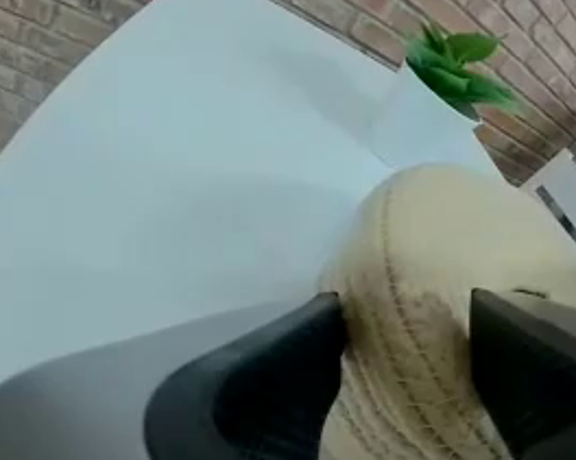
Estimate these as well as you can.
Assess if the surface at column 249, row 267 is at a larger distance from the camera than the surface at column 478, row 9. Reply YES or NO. NO
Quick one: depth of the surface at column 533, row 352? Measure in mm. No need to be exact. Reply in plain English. The depth is 62 mm.
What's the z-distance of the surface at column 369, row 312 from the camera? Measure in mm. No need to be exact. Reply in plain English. Close to 108 mm.
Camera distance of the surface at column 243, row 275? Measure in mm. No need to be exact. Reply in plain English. It's about 203 mm away.
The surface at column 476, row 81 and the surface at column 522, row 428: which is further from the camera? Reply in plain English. I think the surface at column 476, row 81.
